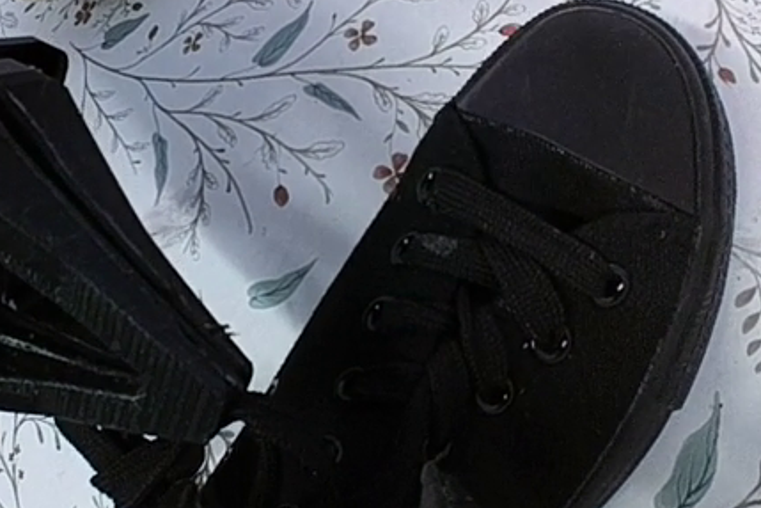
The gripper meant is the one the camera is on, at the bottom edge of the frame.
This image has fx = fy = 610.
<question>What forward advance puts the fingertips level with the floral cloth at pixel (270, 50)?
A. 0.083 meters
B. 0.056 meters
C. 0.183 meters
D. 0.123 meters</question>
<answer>C</answer>
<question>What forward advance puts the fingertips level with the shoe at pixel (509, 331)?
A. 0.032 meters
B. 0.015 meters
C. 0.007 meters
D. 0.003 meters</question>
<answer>A</answer>
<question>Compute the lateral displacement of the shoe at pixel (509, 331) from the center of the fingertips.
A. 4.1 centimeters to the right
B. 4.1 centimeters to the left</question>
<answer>A</answer>
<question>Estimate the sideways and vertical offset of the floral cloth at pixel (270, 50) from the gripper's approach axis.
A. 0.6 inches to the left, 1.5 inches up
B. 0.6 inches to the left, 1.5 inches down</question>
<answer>A</answer>
